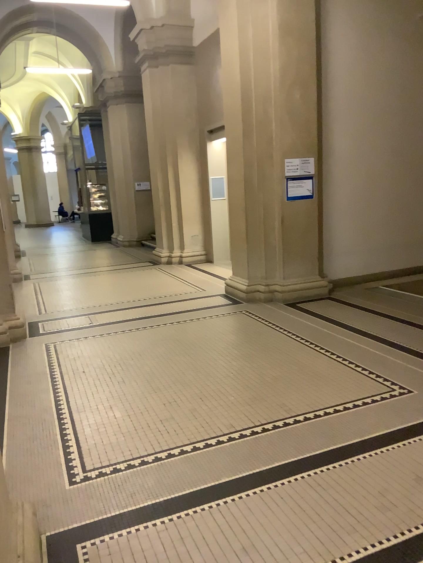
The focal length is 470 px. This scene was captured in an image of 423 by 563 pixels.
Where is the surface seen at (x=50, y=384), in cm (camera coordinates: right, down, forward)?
(-128, 88, 376)

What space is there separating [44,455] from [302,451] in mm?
1490

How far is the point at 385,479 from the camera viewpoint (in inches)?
93.5

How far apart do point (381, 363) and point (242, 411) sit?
1.38 metres

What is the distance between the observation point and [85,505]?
228 cm

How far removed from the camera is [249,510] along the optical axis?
220cm

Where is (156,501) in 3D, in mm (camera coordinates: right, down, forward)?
(-265, 1110, 2293)

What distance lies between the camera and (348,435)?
2.80 m

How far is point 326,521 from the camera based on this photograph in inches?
82.7

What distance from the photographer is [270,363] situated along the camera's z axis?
4020 millimetres

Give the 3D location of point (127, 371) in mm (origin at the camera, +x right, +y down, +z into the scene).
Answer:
(-704, 821, 3980)

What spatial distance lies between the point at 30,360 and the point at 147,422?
1799mm

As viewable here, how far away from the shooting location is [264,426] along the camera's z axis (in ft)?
9.68

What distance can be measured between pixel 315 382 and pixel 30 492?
6.87ft

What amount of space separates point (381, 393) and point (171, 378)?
160 centimetres

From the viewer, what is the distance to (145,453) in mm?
2715

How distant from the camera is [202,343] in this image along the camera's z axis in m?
4.62
